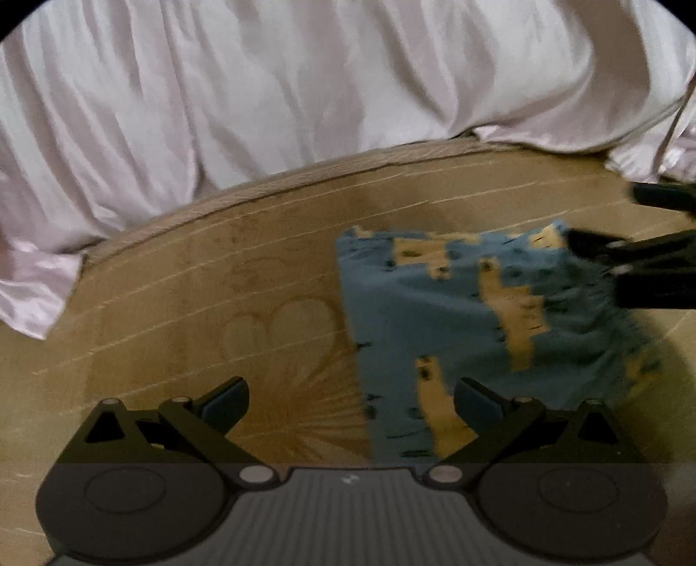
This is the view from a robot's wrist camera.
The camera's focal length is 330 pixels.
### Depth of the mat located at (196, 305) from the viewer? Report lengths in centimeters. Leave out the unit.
25.6

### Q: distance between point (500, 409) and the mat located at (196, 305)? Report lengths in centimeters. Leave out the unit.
25.0

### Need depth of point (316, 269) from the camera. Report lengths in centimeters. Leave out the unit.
26.8

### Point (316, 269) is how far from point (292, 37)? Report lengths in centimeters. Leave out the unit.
28.8

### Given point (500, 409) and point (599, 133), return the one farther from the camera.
point (599, 133)

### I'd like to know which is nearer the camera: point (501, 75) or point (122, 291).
point (122, 291)

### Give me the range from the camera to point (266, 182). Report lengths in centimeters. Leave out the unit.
37.4

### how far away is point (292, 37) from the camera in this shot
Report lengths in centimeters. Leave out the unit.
27.9

